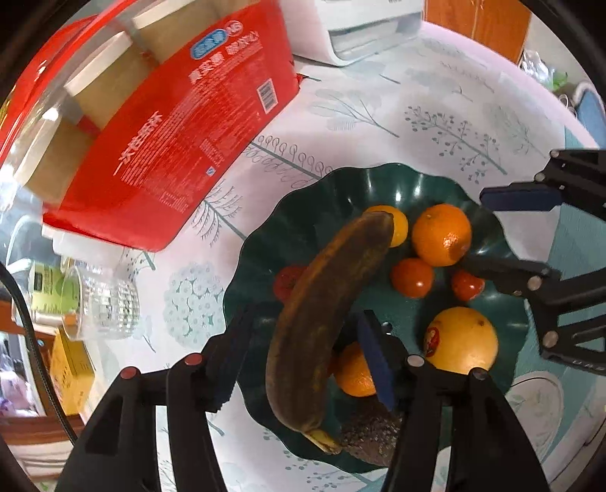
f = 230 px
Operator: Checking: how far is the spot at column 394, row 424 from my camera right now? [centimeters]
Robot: 10 cm
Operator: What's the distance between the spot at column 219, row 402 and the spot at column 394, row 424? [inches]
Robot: 4 in
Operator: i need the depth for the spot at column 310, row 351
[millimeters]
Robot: 114 mm
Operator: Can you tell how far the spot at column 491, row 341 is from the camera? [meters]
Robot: 0.10 m
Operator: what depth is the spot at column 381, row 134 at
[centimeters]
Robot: 20 cm
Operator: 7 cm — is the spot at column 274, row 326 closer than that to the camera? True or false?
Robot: False
